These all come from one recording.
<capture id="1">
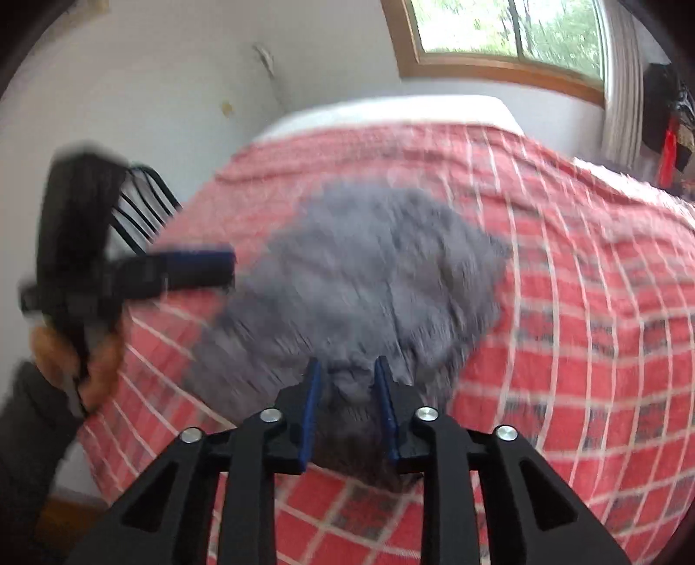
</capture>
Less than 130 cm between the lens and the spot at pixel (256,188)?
Yes
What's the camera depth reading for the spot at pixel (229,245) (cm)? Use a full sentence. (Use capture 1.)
Measured from the camera, the spot at pixel (229,245) is 44.4 cm away.
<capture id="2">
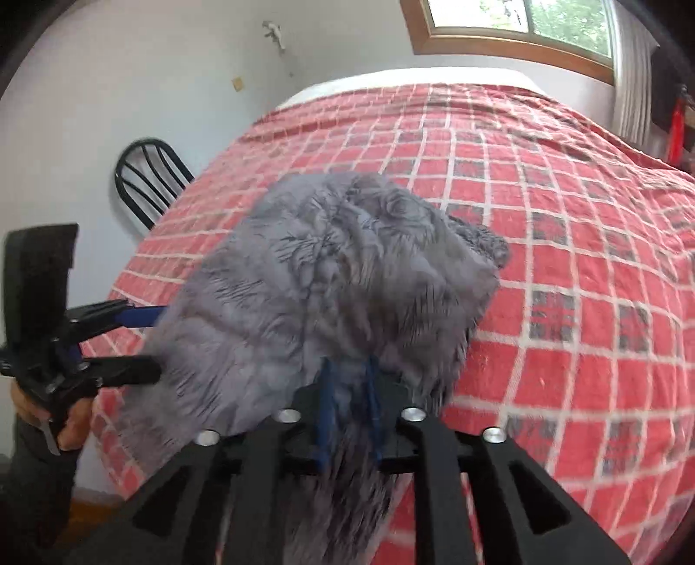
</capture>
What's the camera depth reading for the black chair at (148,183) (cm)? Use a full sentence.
The black chair at (148,183) has a depth from the camera of 86.2 cm.
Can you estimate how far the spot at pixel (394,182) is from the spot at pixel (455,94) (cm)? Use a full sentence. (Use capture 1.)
The distance separating the spot at pixel (455,94) and the spot at pixel (394,182) is roughly 150.8 cm.
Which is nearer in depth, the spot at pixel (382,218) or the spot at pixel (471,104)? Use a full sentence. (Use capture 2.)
Comparing the spot at pixel (382,218) and the spot at pixel (471,104), the smaller distance from the camera belongs to the spot at pixel (382,218).
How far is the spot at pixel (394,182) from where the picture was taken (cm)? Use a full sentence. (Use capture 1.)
The camera sees the spot at pixel (394,182) at a depth of 42.7 cm.
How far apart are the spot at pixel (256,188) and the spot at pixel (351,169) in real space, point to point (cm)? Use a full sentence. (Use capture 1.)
Measured in 3D, the distance from the spot at pixel (256,188) to the spot at pixel (351,169) is 23.3 cm.
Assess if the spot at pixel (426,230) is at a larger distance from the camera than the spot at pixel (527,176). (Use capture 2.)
No
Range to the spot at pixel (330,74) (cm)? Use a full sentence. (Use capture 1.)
The distance between the lens and the spot at pixel (330,74) is 134.6 cm.
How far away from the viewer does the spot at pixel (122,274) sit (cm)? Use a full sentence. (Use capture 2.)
Relative to the camera, the spot at pixel (122,274) sits at a depth of 50.0 cm.
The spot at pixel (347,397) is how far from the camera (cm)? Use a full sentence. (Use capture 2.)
The distance between the lens and the spot at pixel (347,397) is 11.0 cm.
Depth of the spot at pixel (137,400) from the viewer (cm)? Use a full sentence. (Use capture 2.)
The estimated depth of the spot at pixel (137,400) from the camera is 12.5 cm.
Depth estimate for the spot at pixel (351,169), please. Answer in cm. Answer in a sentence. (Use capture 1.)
The distance from the camera to the spot at pixel (351,169) comes out to 49.8 cm.
